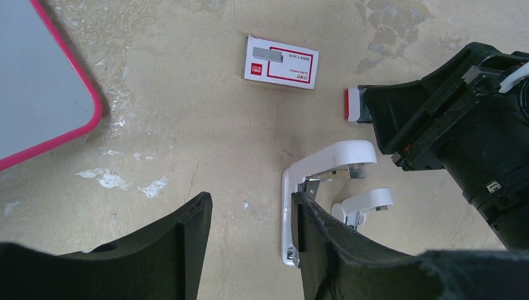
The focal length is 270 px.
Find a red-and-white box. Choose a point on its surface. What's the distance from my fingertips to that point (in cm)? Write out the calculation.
Where the fingertips would meet: pixel (254, 198), depth ~ 14.8 cm
Red-and-white box: pixel (280, 64), depth ~ 24.4 cm
Forward = object depth - fingertip depth = 24.4 - 14.8 = 9.6 cm
Right of the fingertips ~ 1.8 cm
Down from the fingertips ~ -10.5 cm
Straight-line distance = sqrt(forward**2 + right**2 + down**2) = sqrt(9.6**2 + 1.8**2 + (-10.5)**2) = 14.3 cm
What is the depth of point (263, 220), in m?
0.28
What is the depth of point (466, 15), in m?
0.32
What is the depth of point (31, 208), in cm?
21.5
